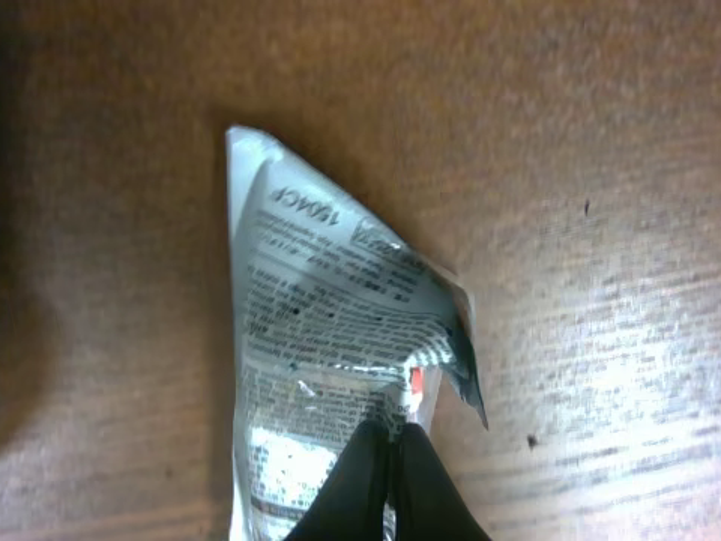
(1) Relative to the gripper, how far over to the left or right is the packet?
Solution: left 0.8 cm
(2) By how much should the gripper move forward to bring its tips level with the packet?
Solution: 2.5 cm
